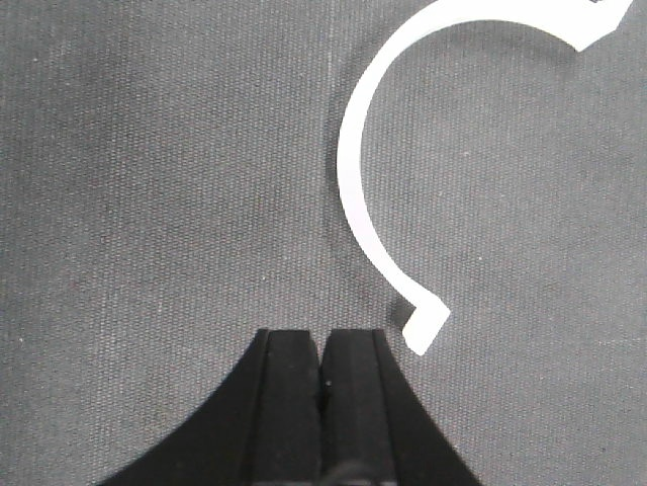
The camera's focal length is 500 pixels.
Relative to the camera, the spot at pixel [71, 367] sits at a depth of 0.231 m.
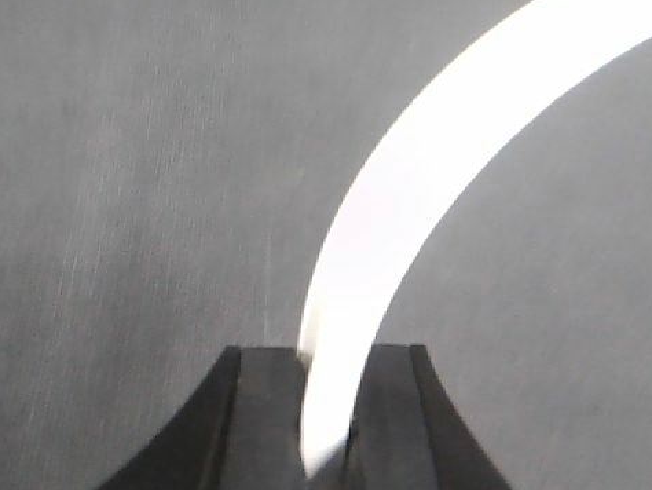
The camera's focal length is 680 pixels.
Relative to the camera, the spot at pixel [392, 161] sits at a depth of 0.094 m.
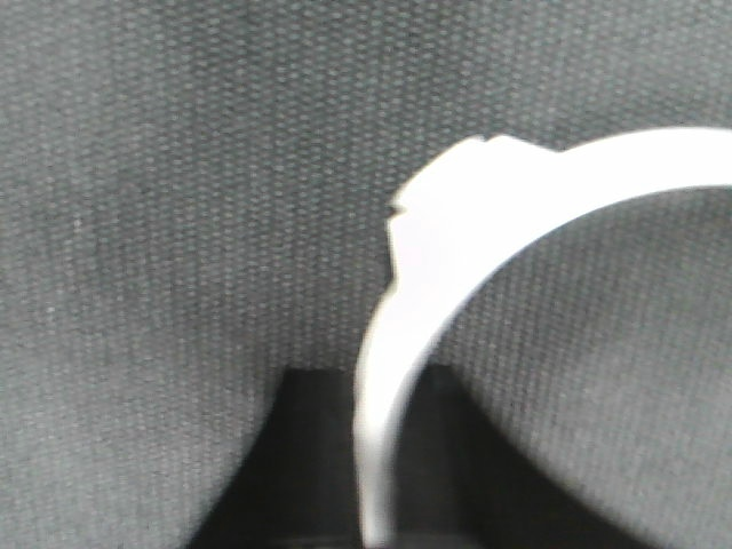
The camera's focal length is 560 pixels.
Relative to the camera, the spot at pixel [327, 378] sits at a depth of 0.103 m.
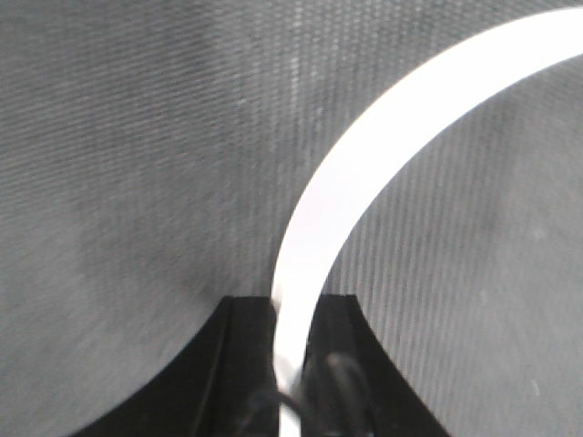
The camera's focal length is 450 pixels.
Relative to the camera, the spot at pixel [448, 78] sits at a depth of 0.098 m.
